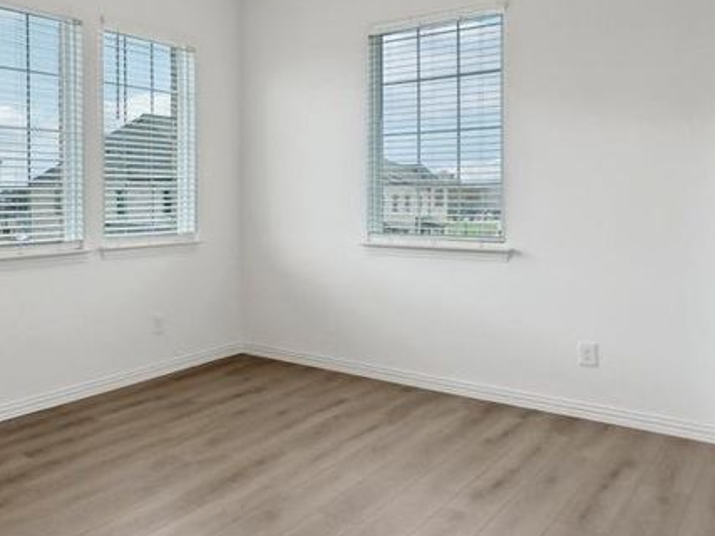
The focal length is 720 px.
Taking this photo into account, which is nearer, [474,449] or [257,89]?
[474,449]

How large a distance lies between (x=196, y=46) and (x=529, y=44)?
219 centimetres

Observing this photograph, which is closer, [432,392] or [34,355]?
[34,355]

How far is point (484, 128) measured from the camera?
177 inches

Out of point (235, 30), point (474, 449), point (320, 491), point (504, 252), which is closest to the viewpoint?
point (320, 491)

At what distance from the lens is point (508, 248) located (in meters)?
4.46

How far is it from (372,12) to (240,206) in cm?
171

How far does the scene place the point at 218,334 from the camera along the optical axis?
5329mm

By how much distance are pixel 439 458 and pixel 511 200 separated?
161cm

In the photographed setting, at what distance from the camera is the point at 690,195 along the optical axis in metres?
3.99

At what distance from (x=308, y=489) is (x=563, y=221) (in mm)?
2144

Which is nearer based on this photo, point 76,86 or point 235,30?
point 76,86

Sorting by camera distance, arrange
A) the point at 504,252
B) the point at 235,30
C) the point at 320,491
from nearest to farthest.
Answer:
the point at 320,491
the point at 504,252
the point at 235,30

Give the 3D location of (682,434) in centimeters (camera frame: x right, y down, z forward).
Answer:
(156, 81, 411)

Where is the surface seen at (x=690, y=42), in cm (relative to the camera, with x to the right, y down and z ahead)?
(160, -113, 392)

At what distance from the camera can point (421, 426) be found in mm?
4046

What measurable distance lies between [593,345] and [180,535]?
258 centimetres

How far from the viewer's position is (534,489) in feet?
10.8

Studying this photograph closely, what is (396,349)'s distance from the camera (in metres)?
4.90

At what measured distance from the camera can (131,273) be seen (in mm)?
4507

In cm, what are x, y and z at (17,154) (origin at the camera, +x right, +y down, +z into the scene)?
(-187, -62, 367)

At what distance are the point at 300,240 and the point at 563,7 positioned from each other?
2208mm

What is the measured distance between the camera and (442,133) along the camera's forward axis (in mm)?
4625
